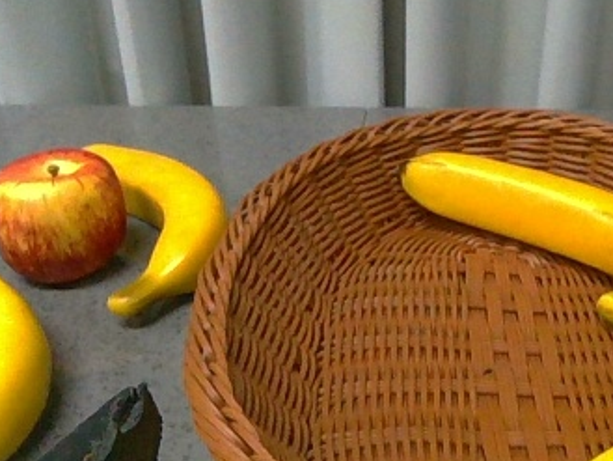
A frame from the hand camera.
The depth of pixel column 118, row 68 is 70 cm.
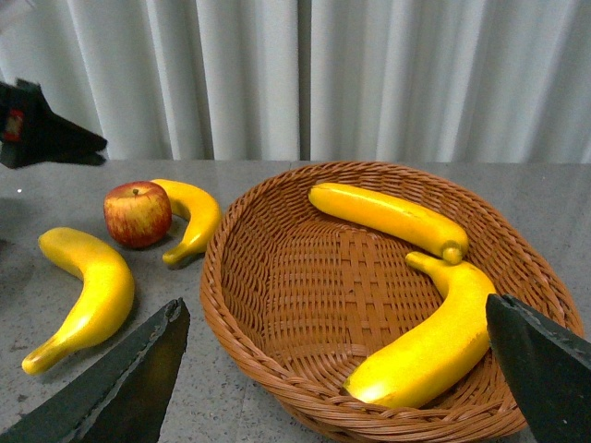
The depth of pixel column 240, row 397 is 25 cm.
